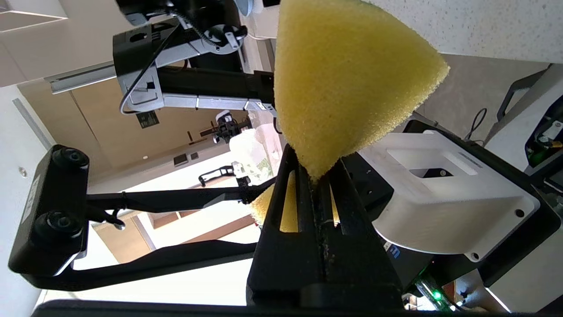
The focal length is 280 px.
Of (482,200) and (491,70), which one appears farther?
(491,70)

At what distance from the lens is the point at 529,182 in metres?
0.41

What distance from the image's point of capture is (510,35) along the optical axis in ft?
1.02

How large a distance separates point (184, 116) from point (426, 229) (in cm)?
442.6

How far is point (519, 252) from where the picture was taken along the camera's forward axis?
14.75 inches

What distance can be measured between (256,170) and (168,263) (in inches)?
69.90

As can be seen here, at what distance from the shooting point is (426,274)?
0.49 meters

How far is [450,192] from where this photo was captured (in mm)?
316

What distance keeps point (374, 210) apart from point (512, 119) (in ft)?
3.27

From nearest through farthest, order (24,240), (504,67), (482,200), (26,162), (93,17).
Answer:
(24,240), (482,200), (504,67), (93,17), (26,162)

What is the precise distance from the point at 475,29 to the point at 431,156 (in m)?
0.18

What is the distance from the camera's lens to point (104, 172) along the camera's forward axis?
412.5 cm

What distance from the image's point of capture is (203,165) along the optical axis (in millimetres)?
3929

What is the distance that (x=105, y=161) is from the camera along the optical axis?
408.5cm

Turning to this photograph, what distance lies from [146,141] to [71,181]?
4491mm

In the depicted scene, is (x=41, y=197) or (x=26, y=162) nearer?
(x=41, y=197)

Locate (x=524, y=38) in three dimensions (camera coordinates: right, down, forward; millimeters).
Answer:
(259, -130, 300)

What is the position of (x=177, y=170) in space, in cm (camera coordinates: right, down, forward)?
(-146.9, 15.4, 385.4)

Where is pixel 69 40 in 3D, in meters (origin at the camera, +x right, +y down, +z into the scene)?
(-1.253, -0.689, 1.601)

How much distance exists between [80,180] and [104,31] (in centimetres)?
190.6

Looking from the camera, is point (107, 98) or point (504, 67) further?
point (107, 98)

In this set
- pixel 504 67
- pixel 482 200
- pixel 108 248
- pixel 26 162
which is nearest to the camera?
pixel 482 200

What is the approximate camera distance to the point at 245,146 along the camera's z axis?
1.99 meters
